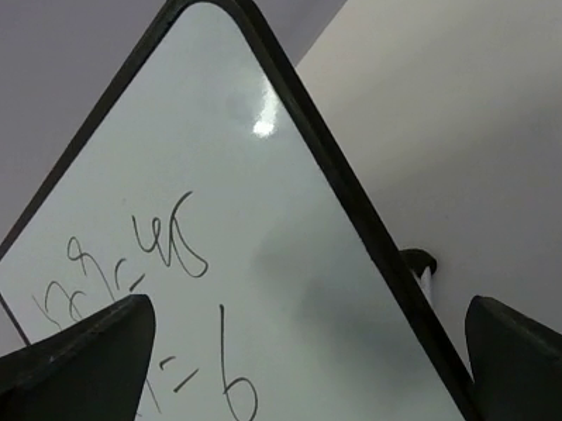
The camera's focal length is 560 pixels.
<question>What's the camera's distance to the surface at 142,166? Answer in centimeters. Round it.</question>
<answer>19 cm</answer>
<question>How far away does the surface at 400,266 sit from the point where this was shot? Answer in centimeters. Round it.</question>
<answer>14 cm</answer>
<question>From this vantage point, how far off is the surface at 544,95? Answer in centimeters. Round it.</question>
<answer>23 cm</answer>
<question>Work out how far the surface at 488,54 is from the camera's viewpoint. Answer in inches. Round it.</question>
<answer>11 in</answer>
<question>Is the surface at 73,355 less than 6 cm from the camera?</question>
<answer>Nope</answer>
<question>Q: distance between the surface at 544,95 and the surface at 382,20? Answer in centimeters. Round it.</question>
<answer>14 cm</answer>
